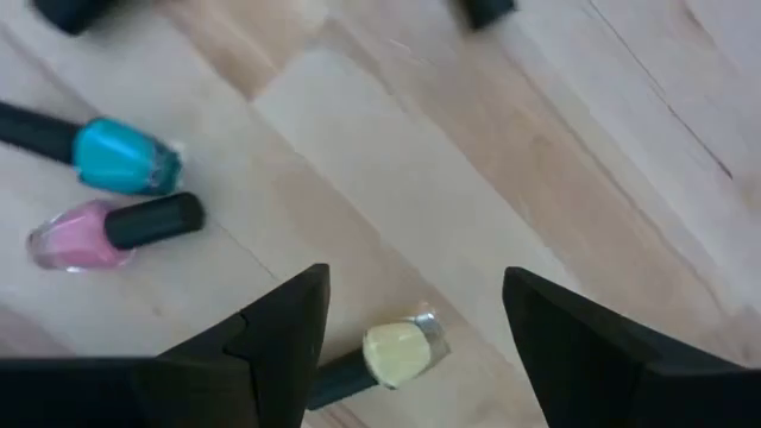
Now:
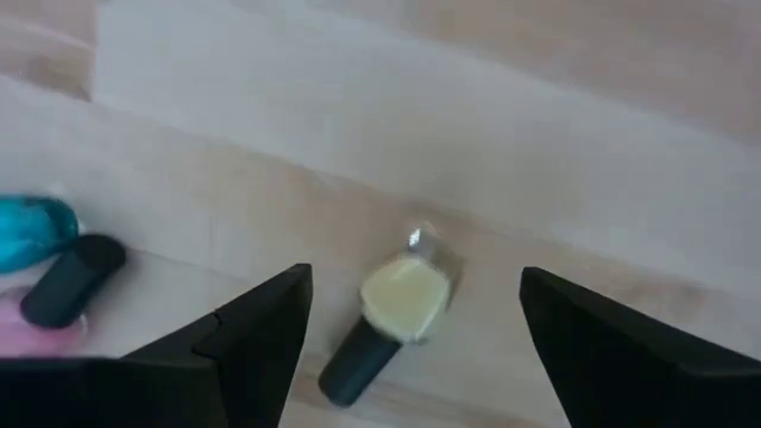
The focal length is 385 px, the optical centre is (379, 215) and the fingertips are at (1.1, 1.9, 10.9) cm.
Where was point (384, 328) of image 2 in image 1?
[372, 368]
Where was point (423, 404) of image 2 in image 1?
out of view
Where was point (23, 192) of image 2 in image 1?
[153, 134]
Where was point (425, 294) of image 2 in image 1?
[412, 358]
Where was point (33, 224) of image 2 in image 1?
[156, 166]
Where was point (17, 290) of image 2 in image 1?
[104, 203]
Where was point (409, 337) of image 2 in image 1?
[385, 381]
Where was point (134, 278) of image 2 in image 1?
[197, 239]
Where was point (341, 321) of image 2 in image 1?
[337, 345]
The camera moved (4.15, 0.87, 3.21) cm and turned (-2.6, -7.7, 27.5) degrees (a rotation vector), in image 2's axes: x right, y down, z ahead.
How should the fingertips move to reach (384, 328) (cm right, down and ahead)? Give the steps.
In image 1: (372, 368)
Lens distortion: small
With the camera's turn undone = (372, 368) rotated by (2.6, 7.7, -27.5) degrees = (490, 325)
Disparity in x = 490 − 384 = 106 px
Pixels from centre = 490 − 379 = 111 px
Depth = (focal length × move right − pixels from centre × move ahead) ÷ disparity = (385 × 4.15 − 111 × 3.21) ÷ 106 = (1597.75 − 356.31) ÷ 106 = 1241.44 ÷ 106 = 11.7 cm
Right of the camera = (x − centre x) × depth ÷ focal length = (384 − 379) × 11.7 ÷ 385 = 0.2 cm
Down from the camera = (y − centre y) × depth ÷ focal length = (328 − 215) × 11.7 ÷ 385 = 3.4 cm
From the fingertips = (right, down, depth) − fingertips = (0.2, 3.4, 11.7) − (1.1, 1.9, 10.9) = (-0.9, 1.5, 0.8) cm
Would closing now pinch that exact spot? maybe
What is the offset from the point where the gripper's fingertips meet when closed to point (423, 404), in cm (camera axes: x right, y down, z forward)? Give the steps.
In image 1: out of view, so can't triangulate
Estimated depth ≈ 13.7 cm
Right of the camera = (x − centre x) × depth ÷ focal length = (423 − 379) × 13.7 ÷ 385 = 1.6 cm
Down from the camera = (y − centre y) × depth ÷ focal length = (404 − 215) × 13.7 ÷ 385 = 6.7 cm
From the fingertips = (right, down, depth) − fingertips = (1.6, 6.7, 13.7) − (1.1, 1.9, 10.9) = (0.5, 4.8, 2.8) cm
Would closing now pinch that exact spot? no
